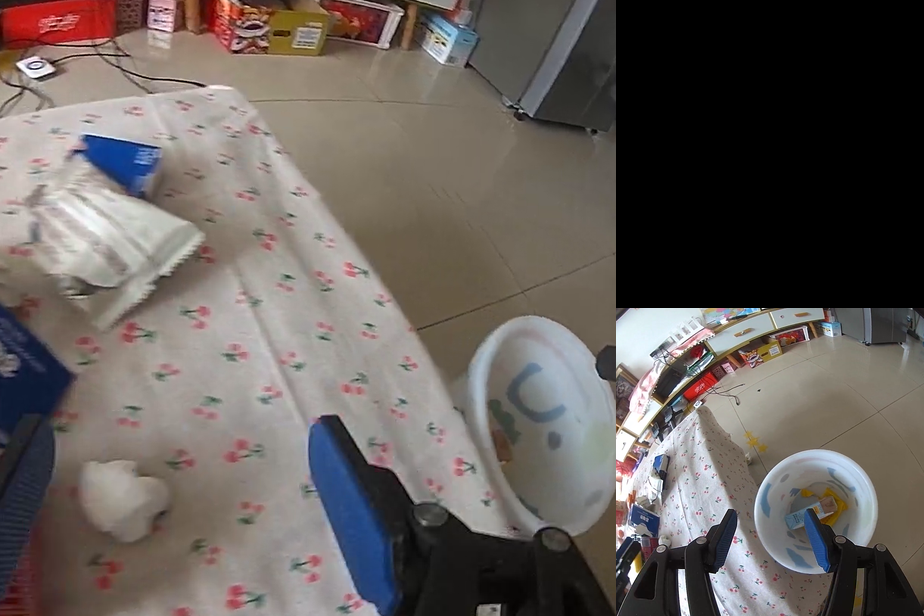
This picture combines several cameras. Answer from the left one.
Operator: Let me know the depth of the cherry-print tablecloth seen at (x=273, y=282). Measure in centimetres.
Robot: 29.0 cm
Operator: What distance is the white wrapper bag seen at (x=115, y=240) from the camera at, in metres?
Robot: 0.226 m
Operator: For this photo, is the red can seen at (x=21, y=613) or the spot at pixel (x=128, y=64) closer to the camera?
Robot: the red can seen at (x=21, y=613)
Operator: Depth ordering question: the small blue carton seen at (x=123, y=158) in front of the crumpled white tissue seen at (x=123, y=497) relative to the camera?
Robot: nope
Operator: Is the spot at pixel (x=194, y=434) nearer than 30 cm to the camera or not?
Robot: yep
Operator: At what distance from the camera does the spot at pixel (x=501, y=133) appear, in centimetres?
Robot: 130.4 cm
